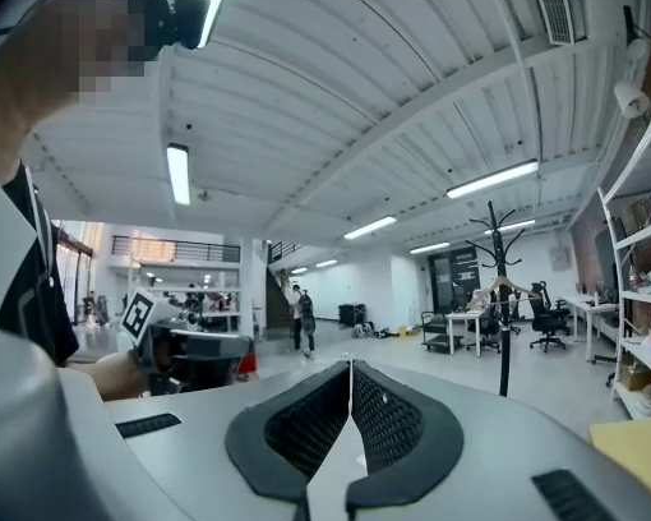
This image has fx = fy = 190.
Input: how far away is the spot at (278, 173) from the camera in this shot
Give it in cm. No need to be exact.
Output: 257cm
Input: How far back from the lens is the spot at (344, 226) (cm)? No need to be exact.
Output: 441cm
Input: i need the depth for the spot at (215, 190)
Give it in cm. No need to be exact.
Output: 279cm
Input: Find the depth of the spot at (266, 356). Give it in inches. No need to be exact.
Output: 152in
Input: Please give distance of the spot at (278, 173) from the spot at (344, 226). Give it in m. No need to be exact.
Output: 2.18m
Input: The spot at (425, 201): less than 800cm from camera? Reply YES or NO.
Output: YES
